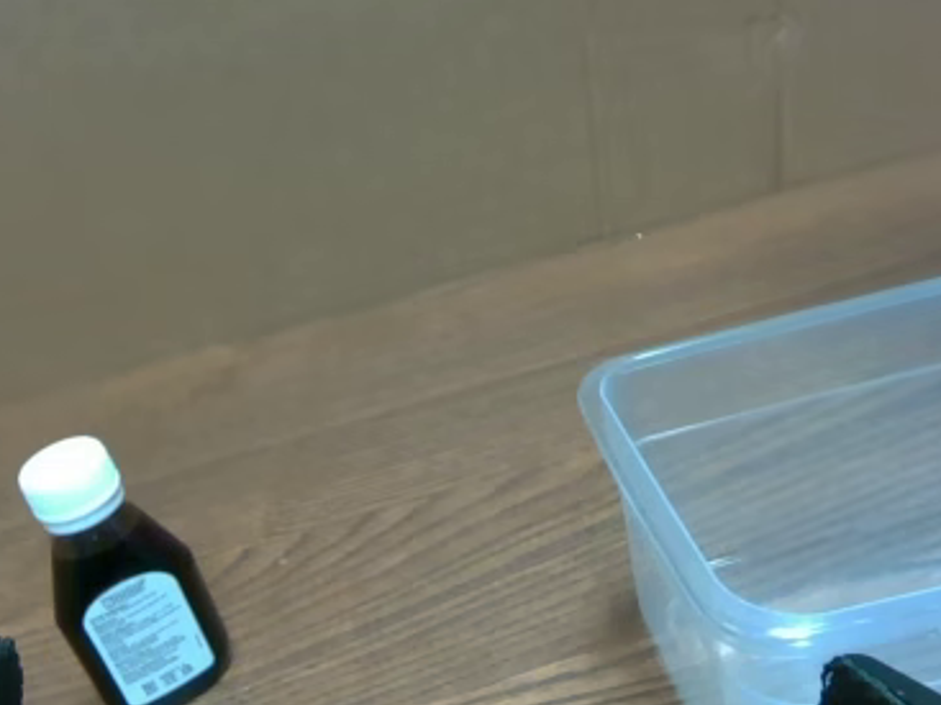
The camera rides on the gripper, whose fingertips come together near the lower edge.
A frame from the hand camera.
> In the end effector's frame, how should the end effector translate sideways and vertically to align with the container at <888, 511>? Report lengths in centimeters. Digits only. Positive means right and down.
[18.7, 11.6]
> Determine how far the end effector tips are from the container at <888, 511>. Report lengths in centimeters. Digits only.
30.0
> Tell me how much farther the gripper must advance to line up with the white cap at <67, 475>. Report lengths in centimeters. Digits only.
16.4
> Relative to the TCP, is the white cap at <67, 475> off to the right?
Nope.
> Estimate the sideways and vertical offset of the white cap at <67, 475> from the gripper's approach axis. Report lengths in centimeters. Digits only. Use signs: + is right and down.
[-11.6, 7.5]
